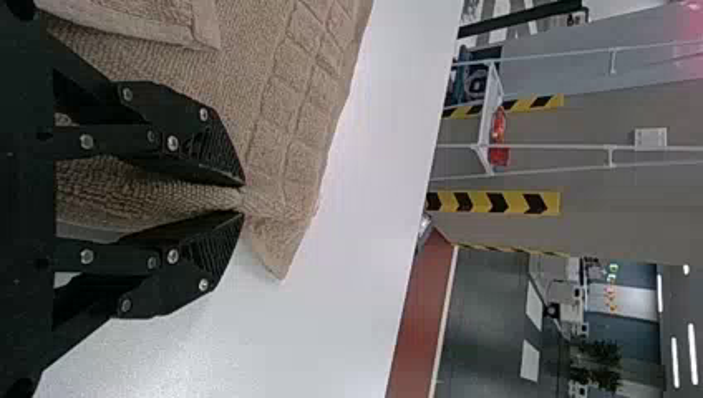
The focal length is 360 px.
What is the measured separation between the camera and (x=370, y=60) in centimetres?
32.6

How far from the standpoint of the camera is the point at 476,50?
98.29 inches

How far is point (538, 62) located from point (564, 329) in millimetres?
11625

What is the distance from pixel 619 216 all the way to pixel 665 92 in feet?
2.178

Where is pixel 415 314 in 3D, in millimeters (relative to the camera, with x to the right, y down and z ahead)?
(381, 765, 2352)

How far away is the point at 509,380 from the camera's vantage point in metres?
4.768

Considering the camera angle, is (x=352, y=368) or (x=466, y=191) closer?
(x=352, y=368)

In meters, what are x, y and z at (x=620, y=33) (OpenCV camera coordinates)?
(1.484, -0.919, 2.004)

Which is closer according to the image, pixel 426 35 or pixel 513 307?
pixel 426 35

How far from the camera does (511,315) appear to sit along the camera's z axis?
15.760 feet

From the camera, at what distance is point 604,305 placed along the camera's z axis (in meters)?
11.956

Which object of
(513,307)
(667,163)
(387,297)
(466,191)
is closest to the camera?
(387,297)

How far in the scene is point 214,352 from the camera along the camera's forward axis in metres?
0.193

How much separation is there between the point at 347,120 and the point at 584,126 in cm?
200.7

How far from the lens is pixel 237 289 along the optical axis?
20.4 cm

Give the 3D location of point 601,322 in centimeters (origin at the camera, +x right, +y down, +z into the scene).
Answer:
(828.6, 425.2, 1210.7)

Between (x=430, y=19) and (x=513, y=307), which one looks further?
(x=513, y=307)

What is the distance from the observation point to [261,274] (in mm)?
218

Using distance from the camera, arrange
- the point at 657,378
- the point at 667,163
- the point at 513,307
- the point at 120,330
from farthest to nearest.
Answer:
the point at 657,378
the point at 513,307
the point at 667,163
the point at 120,330

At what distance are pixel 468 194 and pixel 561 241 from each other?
2.180 feet

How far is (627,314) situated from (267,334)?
49.677 feet

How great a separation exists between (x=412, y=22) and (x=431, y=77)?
70mm

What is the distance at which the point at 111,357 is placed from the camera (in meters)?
0.152
